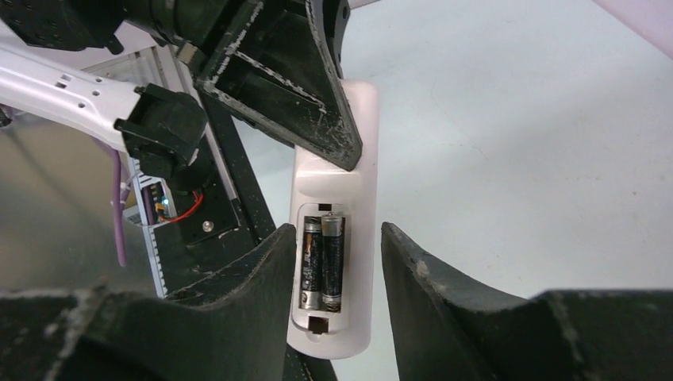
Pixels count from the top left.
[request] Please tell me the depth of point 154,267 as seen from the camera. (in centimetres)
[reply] 43 cm
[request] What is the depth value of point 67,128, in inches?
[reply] 21 in
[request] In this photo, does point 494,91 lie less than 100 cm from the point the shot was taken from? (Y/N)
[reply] Y
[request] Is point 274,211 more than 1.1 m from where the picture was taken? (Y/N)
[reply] N
